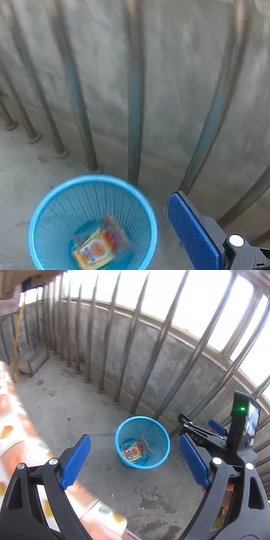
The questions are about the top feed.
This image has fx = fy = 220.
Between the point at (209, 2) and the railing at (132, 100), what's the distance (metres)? about 0.236 metres
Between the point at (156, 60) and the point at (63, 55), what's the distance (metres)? about 0.204 metres
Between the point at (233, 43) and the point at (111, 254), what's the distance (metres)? about 0.520 metres
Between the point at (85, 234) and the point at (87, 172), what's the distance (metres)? about 0.223 metres
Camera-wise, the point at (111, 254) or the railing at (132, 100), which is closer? the railing at (132, 100)
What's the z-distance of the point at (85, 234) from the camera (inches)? about 21.2 inches
